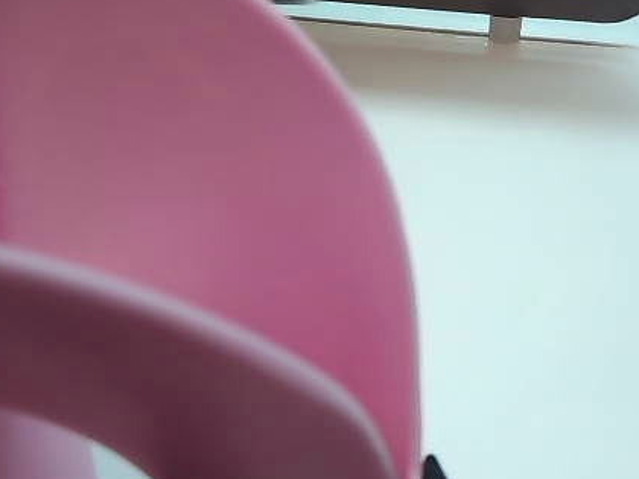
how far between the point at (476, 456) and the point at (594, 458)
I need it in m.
Approximately 0.044 m.
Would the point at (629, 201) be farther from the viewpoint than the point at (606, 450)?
Yes.
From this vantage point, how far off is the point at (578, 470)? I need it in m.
Approximately 0.251 m.
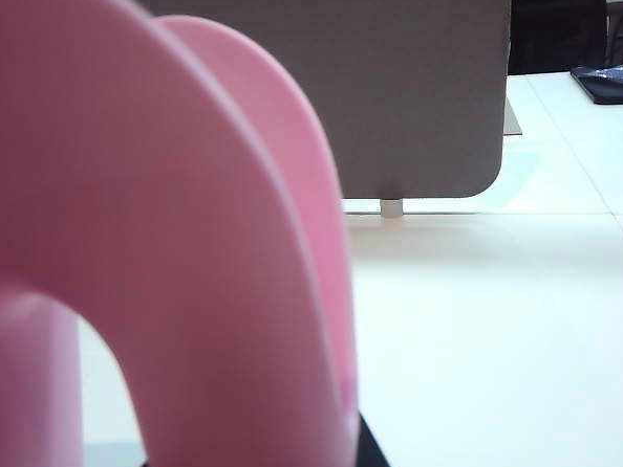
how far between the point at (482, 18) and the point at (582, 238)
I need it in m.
Approximately 0.203 m.
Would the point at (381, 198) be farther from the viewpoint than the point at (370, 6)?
Yes.
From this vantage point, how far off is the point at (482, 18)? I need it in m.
Approximately 0.378 m.
